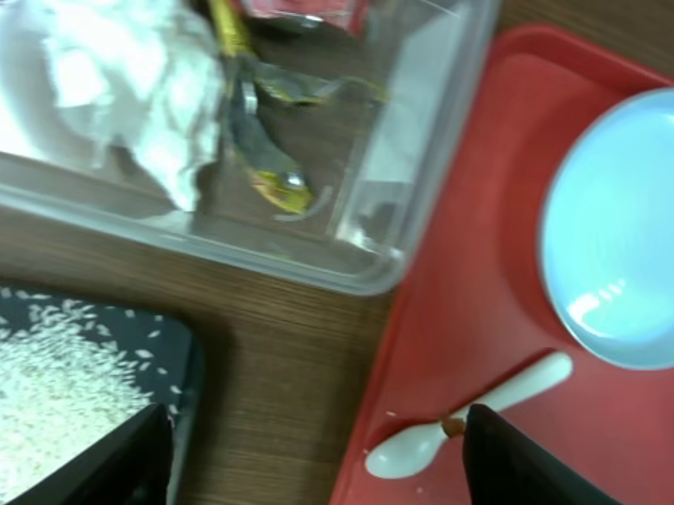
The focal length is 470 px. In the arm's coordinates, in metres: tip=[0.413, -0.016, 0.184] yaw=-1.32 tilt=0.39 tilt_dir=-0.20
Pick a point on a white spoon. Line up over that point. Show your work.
White spoon: pixel (402, 455)
Where the gripper would land: (263, 282)
Offset right in the picture: about 0.092 m
Offset up in the picture: about -0.116 m
Picture right, in the arm's axes = (cos(yaw), sin(yaw)) = (cos(-1.32), sin(-1.32)) = (0.248, -0.969)
Picture up, in the arm's axes = (-sin(yaw), cos(yaw)) = (0.969, 0.248)
Move = offset right * picture right + offset up * picture up = 0.092 * (0.248, -0.969) + (-0.116) * (0.969, 0.248) = (-0.090, -0.118) m
New position = tip + move = (0.413, -0.016) + (-0.090, -0.118) = (0.323, -0.134) m
Distance to move = sqrt((-0.090)^2 + (-0.118)^2) = 0.148 m
Lined up already (within 0.02 m)? 0.148 >= 0.02, so no
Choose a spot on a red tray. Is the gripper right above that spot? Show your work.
Red tray: pixel (641, 427)
Where the gripper would land: (263, 282)
Offset right in the picture: about 0.284 m
Offset up in the picture: about -0.115 m
Picture right, in the arm's axes = (cos(yaw), sin(yaw)) = (cos(-1.32), sin(-1.32)) = (0.248, -0.969)
Picture up, in the arm's axes = (-sin(yaw), cos(yaw)) = (0.969, 0.248)
Move = offset right * picture right + offset up * picture up = 0.284 * (0.248, -0.969) + (-0.115) * (0.969, 0.248) = (-0.041, -0.304) m
New position = tip + move = (0.413, -0.016) + (-0.041, -0.304) = (0.372, -0.320) m
Distance to move = sqrt((-0.041)^2 + (-0.304)^2) = 0.307 m
Lined up (within 0.02 m)? 0.307 >= 0.02, so no
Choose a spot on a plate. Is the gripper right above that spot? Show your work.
Plate: pixel (660, 222)
Where the gripper would land: (263, 282)
Offset right in the picture: about 0.276 m
Offset up in the picture: about 0.041 m
Picture right, in the arm's axes = (cos(yaw), sin(yaw)) = (cos(-1.32), sin(-1.32)) = (0.248, -0.969)
Picture up, in the arm's axes = (-sin(yaw), cos(yaw)) = (0.969, 0.248)
Move = offset right * picture right + offset up * picture up = 0.276 * (0.248, -0.969) + 0.041 * (0.969, 0.248) = (0.108, -0.257) m
New position = tip + move = (0.413, -0.016) + (0.108, -0.257) = (0.521, -0.273) m
Distance to move = sqrt(0.108^2 + (-0.257)^2) = 0.279 m
Lined up (within 0.02 m)? 0.279 >= 0.02, so no
